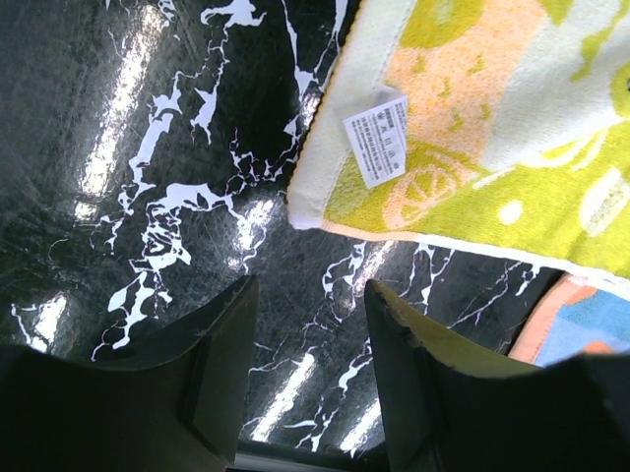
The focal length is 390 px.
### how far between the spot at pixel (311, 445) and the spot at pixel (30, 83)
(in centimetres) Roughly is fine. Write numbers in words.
twenty-seven centimetres

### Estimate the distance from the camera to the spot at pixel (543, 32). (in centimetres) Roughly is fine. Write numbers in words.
sixteen centimetres

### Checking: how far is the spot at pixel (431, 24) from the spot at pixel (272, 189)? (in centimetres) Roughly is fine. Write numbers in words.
nine centimetres

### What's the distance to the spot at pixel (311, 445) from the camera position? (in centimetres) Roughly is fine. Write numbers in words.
twenty-eight centimetres

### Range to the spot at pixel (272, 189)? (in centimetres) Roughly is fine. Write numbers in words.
eighteen centimetres

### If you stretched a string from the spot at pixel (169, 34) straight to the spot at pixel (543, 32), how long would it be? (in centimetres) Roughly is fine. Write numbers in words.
fifteen centimetres

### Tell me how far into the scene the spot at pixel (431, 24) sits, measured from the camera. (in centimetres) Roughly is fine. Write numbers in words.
fifteen centimetres

